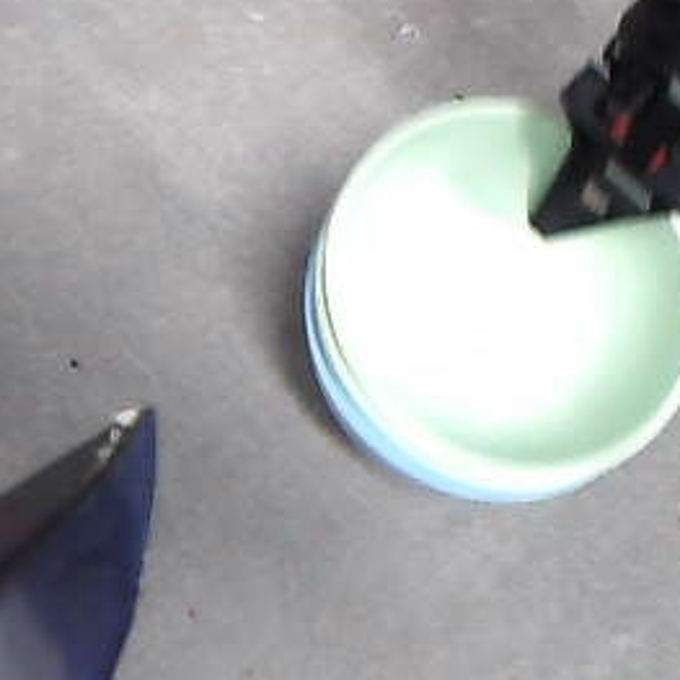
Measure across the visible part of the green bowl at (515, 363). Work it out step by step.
Actual size ≈ 14.1 cm
Edge pixels: (349, 179), (647, 439)
Size in the image = sqrt((647 - 349)^2 + (439 - 179)^2) = 395 px
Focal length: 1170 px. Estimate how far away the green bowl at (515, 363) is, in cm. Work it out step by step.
Distance from the camera = focal length * actual size / size in the image = 1170 * 14.1 / 395 = 41.8 cm
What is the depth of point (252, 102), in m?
0.549
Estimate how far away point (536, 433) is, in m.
0.421
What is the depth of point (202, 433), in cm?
45.9
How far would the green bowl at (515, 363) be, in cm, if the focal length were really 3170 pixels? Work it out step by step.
Distance from the camera = focal length * actual size / size in the image = 3170 * 14.1 / 395 = 113.2 cm
